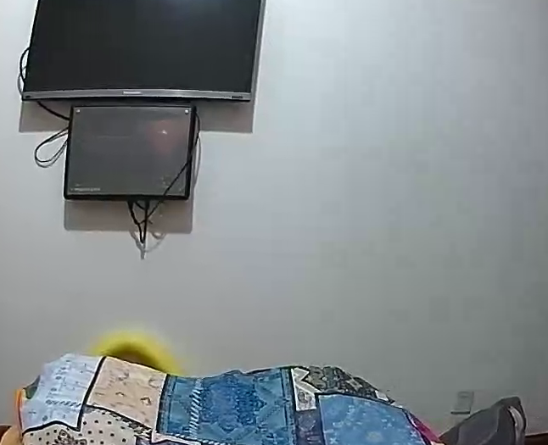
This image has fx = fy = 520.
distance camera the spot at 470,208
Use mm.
That's 1792 mm.
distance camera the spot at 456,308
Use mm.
That's 1803 mm.
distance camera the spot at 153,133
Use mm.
That's 1550 mm.
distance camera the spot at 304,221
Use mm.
That's 1704 mm.
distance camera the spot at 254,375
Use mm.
That's 1022 mm.
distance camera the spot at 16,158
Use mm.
That's 1558 mm.
